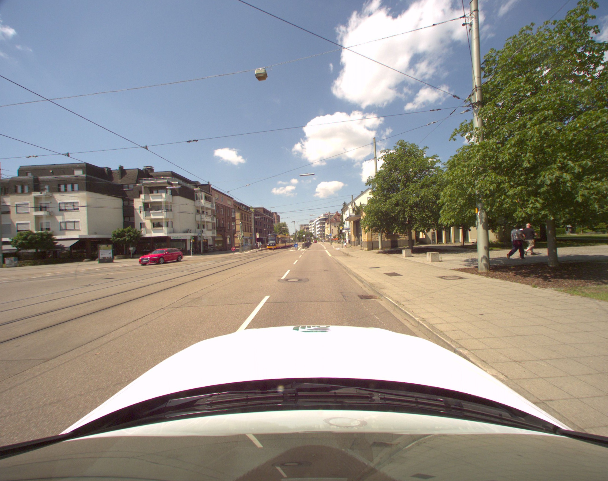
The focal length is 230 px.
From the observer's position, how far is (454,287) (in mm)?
6246

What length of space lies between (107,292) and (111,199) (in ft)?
128

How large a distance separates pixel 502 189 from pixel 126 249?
49.3 meters

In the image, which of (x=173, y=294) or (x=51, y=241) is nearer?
(x=173, y=294)

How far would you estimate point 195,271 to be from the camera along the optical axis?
14.0 metres

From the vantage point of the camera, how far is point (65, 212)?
109ft

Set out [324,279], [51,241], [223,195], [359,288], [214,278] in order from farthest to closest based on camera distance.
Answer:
[223,195] → [51,241] → [214,278] → [324,279] → [359,288]

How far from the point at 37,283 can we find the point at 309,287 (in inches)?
572

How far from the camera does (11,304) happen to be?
7.28 m

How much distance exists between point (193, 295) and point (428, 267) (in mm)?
9785

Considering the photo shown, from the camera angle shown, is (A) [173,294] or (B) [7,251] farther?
(B) [7,251]

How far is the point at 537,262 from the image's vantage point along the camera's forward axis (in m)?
10.1

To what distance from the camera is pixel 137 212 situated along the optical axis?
38941 millimetres

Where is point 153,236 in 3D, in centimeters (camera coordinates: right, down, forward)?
(-2508, -36, 3696)

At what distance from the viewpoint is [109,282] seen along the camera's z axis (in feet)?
37.0

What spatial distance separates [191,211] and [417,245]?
38.8 metres

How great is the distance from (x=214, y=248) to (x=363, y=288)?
48.1 meters

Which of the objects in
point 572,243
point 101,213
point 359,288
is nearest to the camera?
point 359,288

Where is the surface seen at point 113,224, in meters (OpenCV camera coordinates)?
(-32.03, -2.36, 37.49)

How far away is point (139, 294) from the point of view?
25.4 ft

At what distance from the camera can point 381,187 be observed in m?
19.6

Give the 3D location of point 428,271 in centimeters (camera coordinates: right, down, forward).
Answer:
(472, 127, 896)
